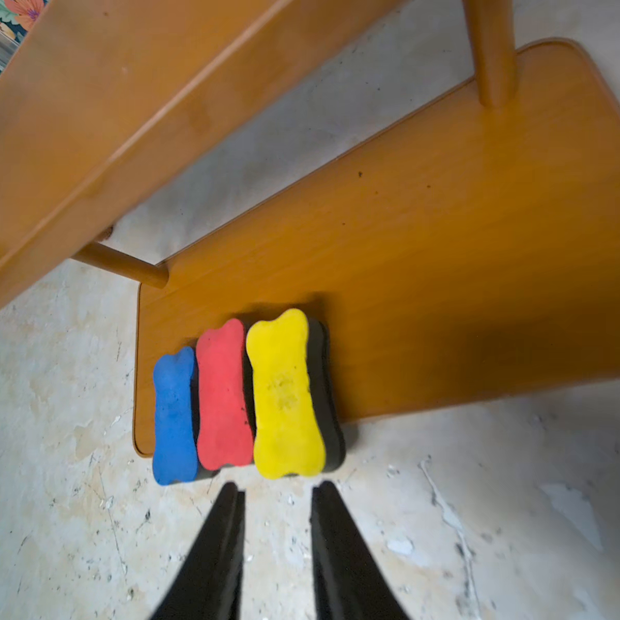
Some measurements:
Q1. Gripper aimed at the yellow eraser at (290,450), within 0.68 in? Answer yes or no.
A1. No.

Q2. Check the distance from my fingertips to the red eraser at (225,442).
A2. Approximately 3.3 in.

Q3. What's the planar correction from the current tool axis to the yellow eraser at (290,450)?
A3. Right: 0.4 in, down: 1.3 in.

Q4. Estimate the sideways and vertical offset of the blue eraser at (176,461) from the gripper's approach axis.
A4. Left: 2.0 in, down: 2.8 in.

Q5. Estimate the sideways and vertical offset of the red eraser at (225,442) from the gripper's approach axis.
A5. Left: 0.8 in, down: 1.9 in.

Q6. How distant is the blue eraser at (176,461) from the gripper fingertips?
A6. Approximately 4.4 in.

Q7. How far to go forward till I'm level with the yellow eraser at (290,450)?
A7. Approximately 1.8 in.

